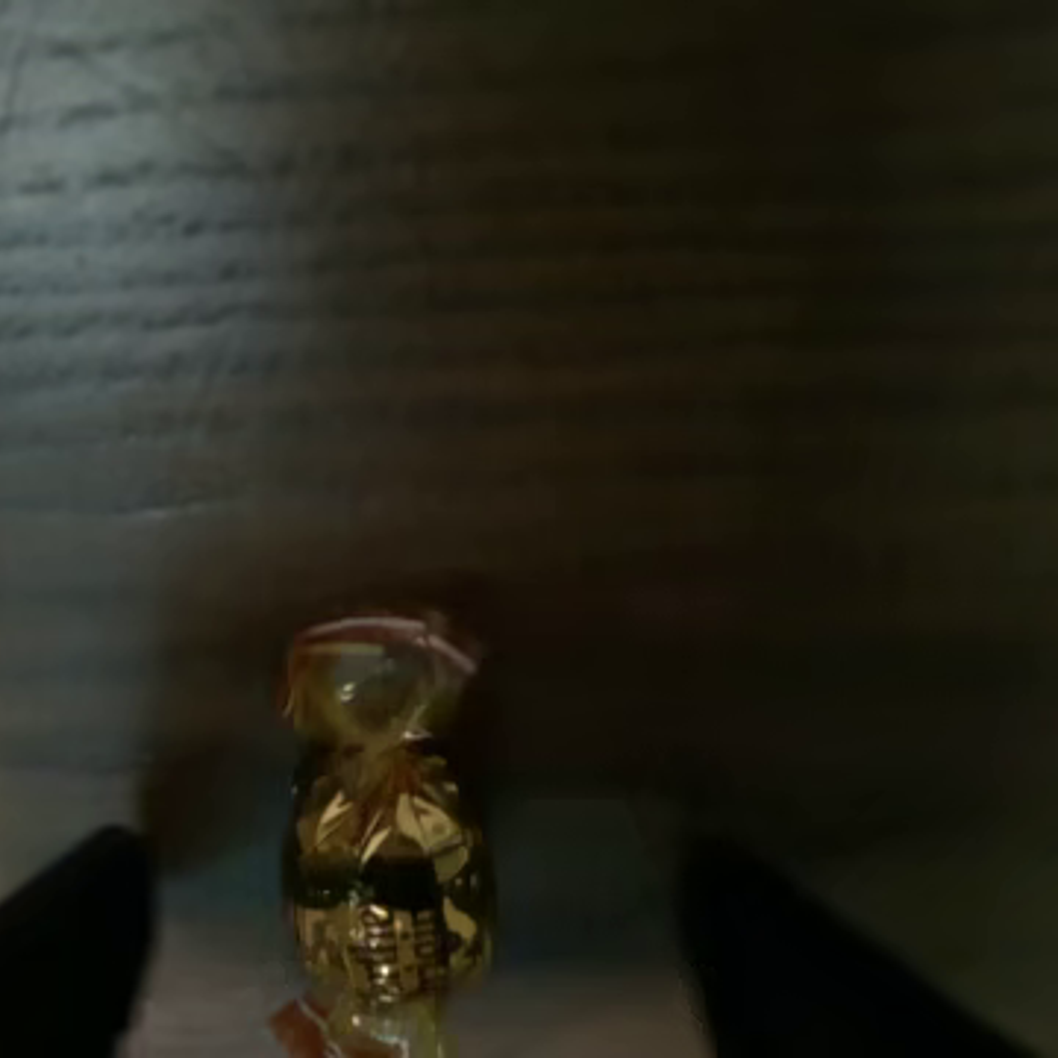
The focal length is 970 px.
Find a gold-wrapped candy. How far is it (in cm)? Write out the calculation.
Position in the image: (386, 839)
Edges: (288, 832), (482, 837)
Span in the image = √((482 − 288)² + (837 − 832)²) = 194 px
True span ≈ 1.8 cm
Distance = focal length × true span / span in the image = 970 × 1.8 / 194 = 9.0 cm
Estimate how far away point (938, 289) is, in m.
0.077
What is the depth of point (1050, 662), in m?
0.088
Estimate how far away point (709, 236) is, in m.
0.076
